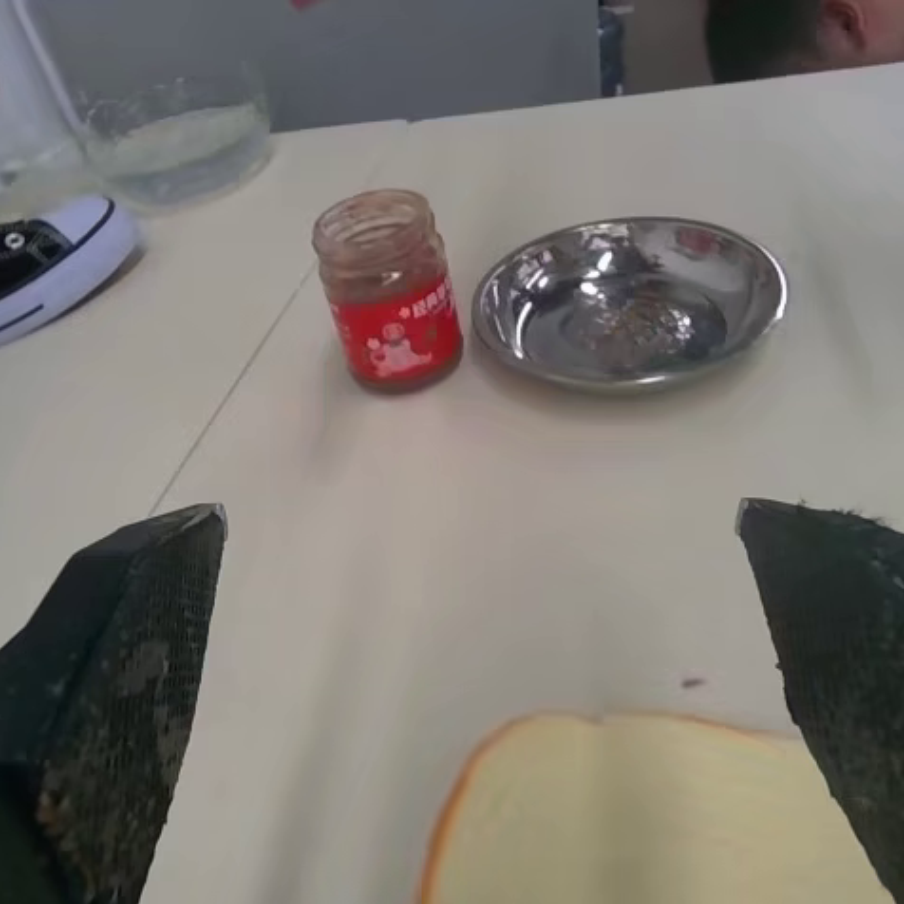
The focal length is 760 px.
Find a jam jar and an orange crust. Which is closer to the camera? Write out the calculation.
Jam jar: pixel (376, 242), depth: about 31.2 cm
Orange crust: pixel (432, 853), depth: about 19.1 cm
Comparison: 19.1 < 31.2
Closer to the camera: orange crust
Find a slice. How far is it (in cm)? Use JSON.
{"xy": [621, 811], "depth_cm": 19.3}
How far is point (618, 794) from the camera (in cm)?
19.6
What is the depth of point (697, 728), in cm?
20.4
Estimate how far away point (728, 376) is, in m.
0.319
